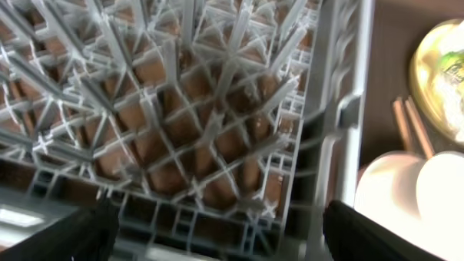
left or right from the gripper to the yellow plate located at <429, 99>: right
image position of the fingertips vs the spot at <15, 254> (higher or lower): higher
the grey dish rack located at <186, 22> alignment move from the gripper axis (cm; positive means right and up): -3.5, 5.3
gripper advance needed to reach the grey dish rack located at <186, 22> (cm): 20.4
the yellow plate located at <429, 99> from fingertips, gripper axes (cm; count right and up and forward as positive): 26.7, -3.9, 22.7
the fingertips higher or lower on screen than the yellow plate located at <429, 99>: lower
